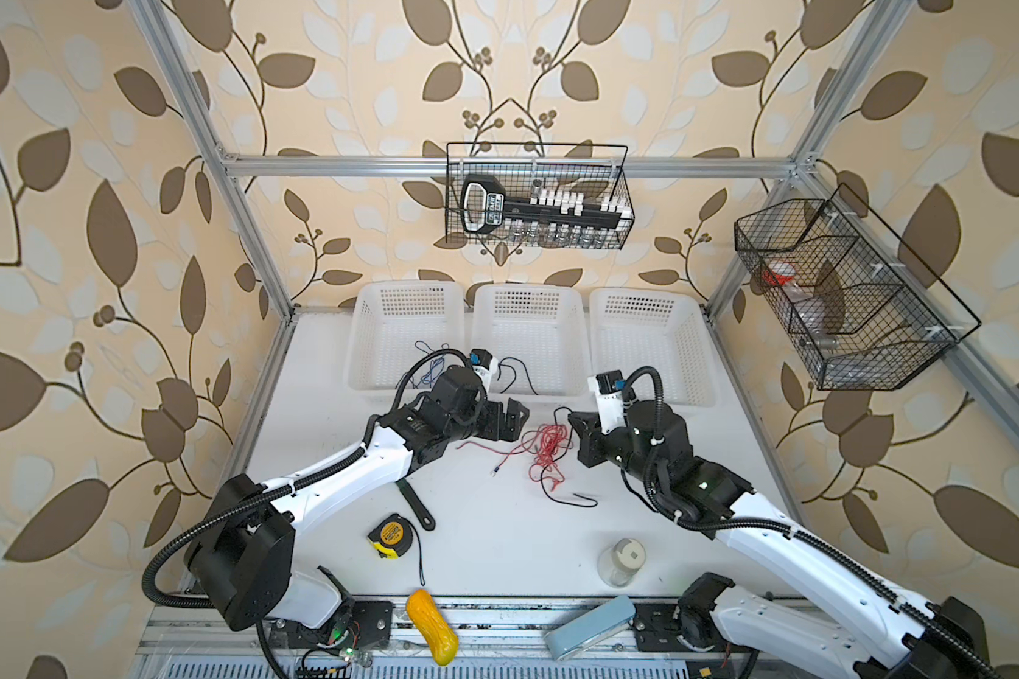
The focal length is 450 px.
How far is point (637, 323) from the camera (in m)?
1.153
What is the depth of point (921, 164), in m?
0.686
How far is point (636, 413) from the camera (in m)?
0.593
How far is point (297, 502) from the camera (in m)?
0.460
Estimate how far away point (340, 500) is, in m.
0.501
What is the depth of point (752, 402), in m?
1.094
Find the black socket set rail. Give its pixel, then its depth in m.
(486, 206), 0.855 m
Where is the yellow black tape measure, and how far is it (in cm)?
(394, 535), 81.9 cm
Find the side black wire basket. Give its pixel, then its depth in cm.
(864, 314), 73.6 cm
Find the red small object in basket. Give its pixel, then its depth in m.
(783, 280), 0.822 m
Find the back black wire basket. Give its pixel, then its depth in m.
(498, 193), 0.832 m
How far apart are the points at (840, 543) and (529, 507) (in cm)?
58.3
